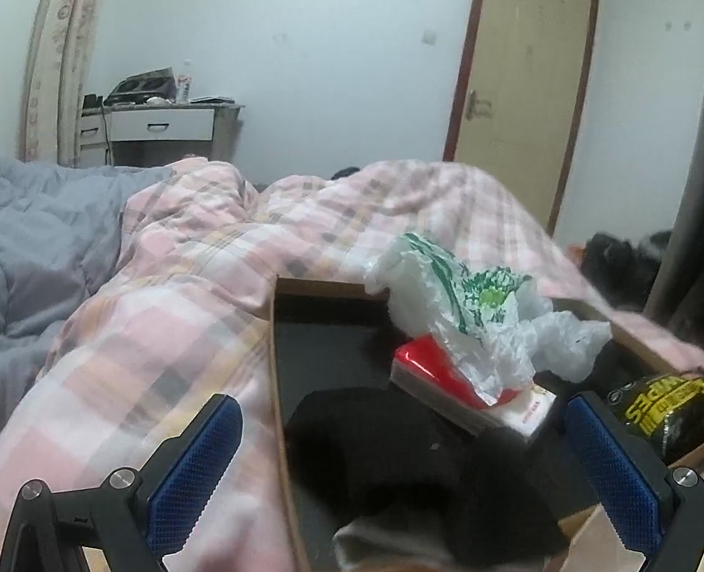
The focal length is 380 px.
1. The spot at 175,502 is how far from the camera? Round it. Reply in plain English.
The estimated depth of the spot at 175,502 from the camera is 7 centimeters.
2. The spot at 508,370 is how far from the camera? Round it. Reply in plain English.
The estimated depth of the spot at 508,370 from the camera is 18 centimeters.
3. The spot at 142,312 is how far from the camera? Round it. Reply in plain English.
The estimated depth of the spot at 142,312 from the camera is 18 centimeters.
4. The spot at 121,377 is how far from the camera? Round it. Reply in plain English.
The estimated depth of the spot at 121,377 from the camera is 14 centimeters.
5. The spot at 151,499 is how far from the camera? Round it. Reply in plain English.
The estimated depth of the spot at 151,499 from the camera is 6 centimeters.
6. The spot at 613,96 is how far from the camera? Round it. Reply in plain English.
The estimated depth of the spot at 613,96 from the camera is 170 centimeters.
